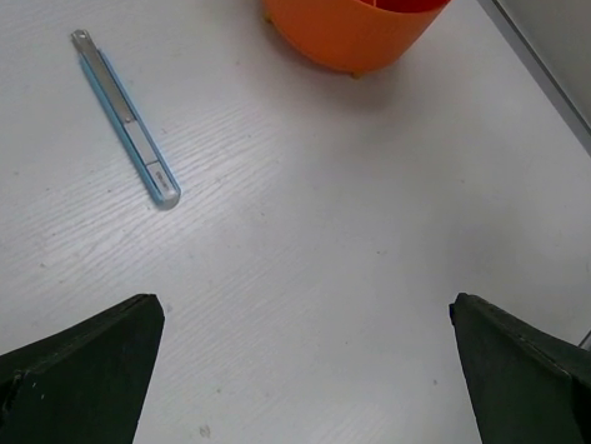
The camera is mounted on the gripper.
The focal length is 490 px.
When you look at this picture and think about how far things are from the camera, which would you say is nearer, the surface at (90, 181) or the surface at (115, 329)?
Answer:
the surface at (115, 329)
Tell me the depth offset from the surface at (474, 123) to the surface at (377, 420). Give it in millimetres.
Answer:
-119mm
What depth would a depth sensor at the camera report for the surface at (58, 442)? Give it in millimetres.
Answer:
94mm
